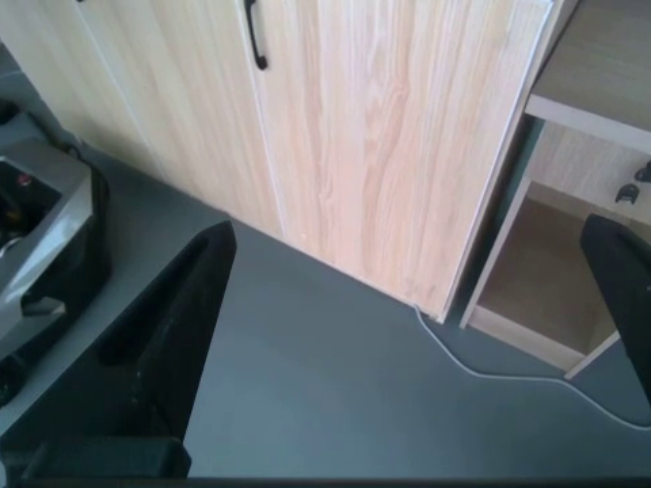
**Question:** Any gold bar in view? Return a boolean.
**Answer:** false

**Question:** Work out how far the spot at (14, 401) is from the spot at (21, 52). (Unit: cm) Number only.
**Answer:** 79.1

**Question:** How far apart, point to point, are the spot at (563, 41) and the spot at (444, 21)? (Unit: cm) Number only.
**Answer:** 19.5

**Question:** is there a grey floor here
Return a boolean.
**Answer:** true

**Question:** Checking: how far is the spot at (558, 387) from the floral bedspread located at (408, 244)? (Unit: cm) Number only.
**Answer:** no floral bedspread in view

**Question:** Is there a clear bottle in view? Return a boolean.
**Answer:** false

